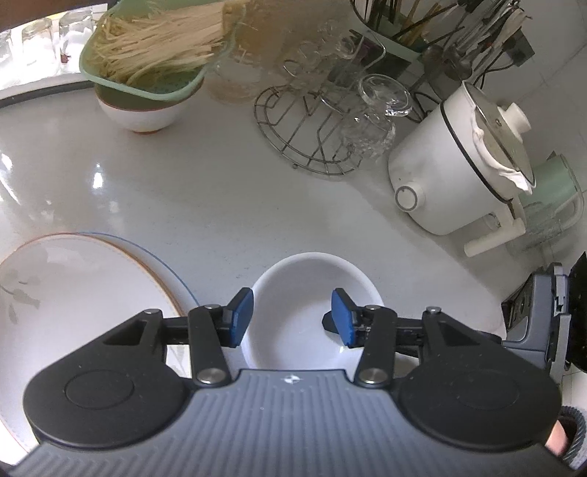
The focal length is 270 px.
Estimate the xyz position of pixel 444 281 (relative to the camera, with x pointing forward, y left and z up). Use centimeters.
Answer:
(36.6, -22.1, -7.2)

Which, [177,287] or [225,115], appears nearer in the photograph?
[177,287]

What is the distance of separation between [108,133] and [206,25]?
0.547ft

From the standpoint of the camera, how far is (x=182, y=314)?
0.562ft

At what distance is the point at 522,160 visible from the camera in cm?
24.9

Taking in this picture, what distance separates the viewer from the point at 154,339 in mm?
76

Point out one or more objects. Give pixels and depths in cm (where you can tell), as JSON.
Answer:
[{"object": "stacked plates", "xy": [80, 279], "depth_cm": 16.7}, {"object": "white electric pot", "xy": [451, 176], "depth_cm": 29.7}, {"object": "white counter", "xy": [219, 190], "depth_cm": 27.4}, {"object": "white bowl", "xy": [312, 304]}]

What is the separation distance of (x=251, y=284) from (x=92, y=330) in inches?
5.87

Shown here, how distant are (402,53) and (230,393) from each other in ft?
1.650

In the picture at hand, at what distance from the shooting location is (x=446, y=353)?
2.54 inches

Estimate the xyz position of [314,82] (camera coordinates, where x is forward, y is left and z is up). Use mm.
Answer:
(325, -25, 194)

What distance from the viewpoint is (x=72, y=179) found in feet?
0.681

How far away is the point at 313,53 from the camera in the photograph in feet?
0.947

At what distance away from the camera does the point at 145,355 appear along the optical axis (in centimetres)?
6.2

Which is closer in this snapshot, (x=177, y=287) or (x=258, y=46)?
(x=177, y=287)

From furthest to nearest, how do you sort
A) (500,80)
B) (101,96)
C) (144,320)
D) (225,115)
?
(500,80), (225,115), (101,96), (144,320)

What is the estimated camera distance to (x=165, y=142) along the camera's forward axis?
268 millimetres

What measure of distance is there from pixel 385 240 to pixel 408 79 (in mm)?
463
